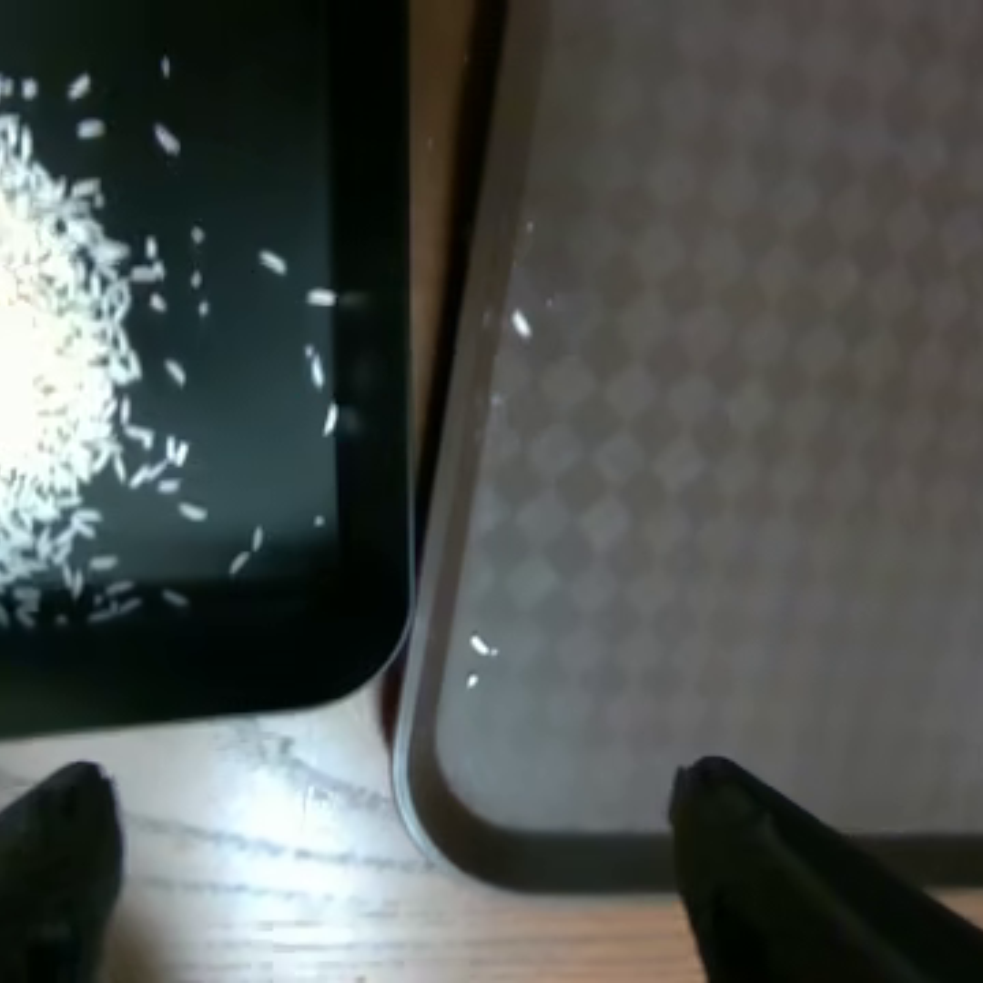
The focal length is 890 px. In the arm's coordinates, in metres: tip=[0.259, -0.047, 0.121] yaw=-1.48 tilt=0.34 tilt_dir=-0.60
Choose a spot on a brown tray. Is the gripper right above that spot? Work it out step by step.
Brown tray: at (847, 410)
Spot straight below the gripper: (270, 526)
Error right in the picture ≈ 0.160 m
Error up in the picture ≈ 0.027 m
Picture right, in the arm's axes = (cos(yaw), sin(yaw)) = (cos(-1.48), sin(-1.48)) = (0.091, -0.996)
Picture up, in the arm's axes = (-sin(yaw), cos(yaw)) = (0.996, 0.091)
Move = error right · picture right + error up · picture up = 0.160 · (0.091, -0.996) + 0.027 · (0.996, 0.091) = (0.041, -0.157) m
Target = tip + move = (0.259, -0.047) + (0.041, -0.157) = (0.300, -0.204) m
Length of the move = √(0.041² + (-0.157)²) = 0.162 m
Lined up (within 0.02 m)? 0.162 ≥ 0.02, so no
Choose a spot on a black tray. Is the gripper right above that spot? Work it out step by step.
Black tray: at (195, 686)
Spot straight below the gripper: (270, 526)
Error right in the picture ≈ -0.020 m
Error up in the picture ≈ -0.030 m
Picture right, in the arm's axes = (cos(yaw), sin(yaw)) = (cos(-1.48), sin(-1.48)) = (0.091, -0.996)
Picture up, in the arm's axes = (-sin(yaw), cos(yaw)) = (0.996, 0.091)
Move = error right · picture right + error up · picture up = -0.020 · (0.091, -0.996) + (-0.030) · (0.996, 0.091) = (-0.032, 0.017) m
Target = tip + move = (0.259, -0.047) + (-0.032, 0.017) = (0.227, -0.030) m
Length of the move = √((-0.032)² + 0.017²) = 0.036 m
Lined up (within 0.02 m)? 0.036 ≥ 0.02, so no
